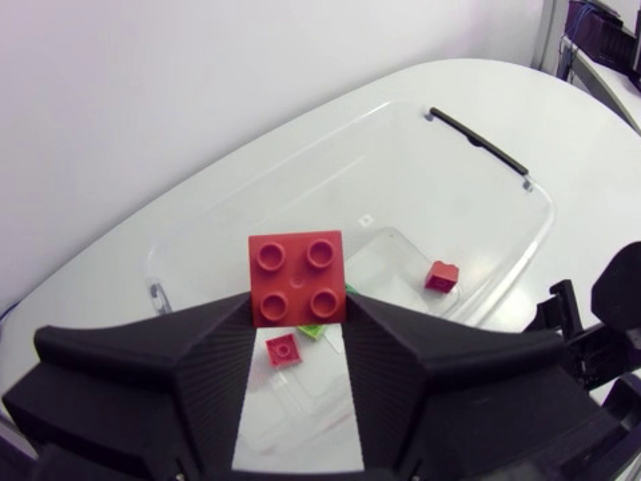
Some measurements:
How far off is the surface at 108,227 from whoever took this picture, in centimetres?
Close to 46.2 centimetres.

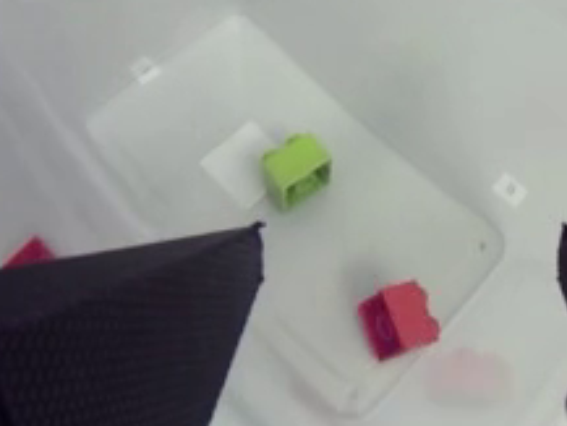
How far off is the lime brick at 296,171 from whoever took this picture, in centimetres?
Close to 30.0 centimetres.

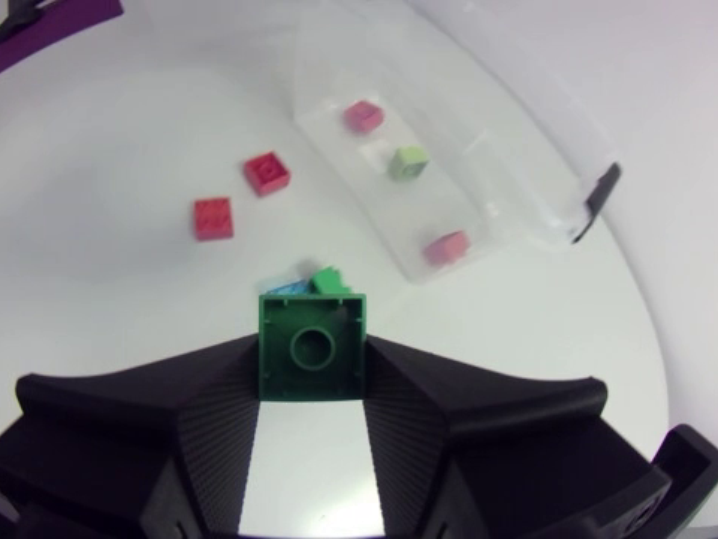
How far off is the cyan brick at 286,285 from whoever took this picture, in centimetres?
Close to 28.0 centimetres.

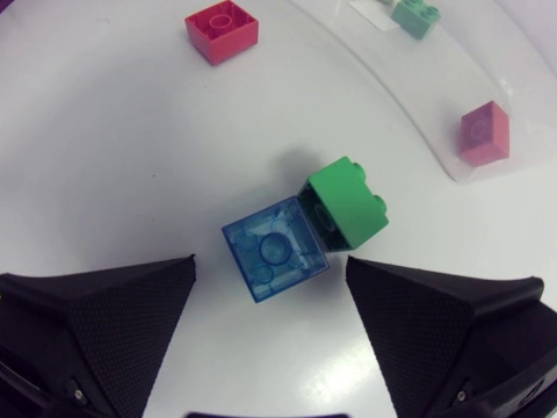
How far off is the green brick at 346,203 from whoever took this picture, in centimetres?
Close to 9.6 centimetres.

